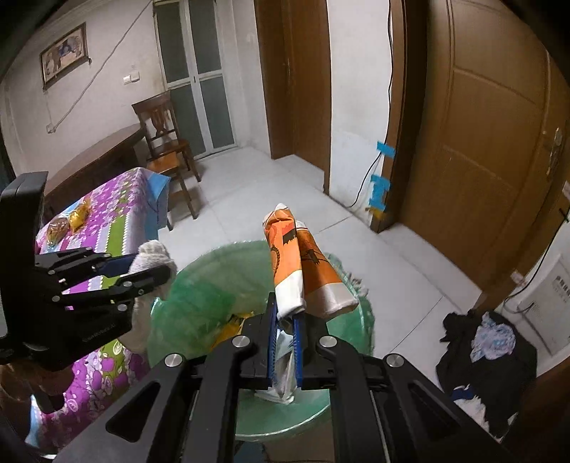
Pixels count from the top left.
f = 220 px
Input: Distance of the purple floral cloth at (107, 221) relative to the spot at pixel (237, 64)? A rough figure will do.
Output: about 2421 mm
Input: From where this photo was taken, how far away is the purple floral cloth at (107, 221)? A rough figure will do.
Output: about 356 mm
Input: What's the z-distance of the spot at pixel (408, 202) from the camera? A rough figure will do.
Output: about 1231 mm
Input: Along the viewing direction, how far away is the spot at pixel (237, 64)? A rough figure will do.
Output: about 1801 mm
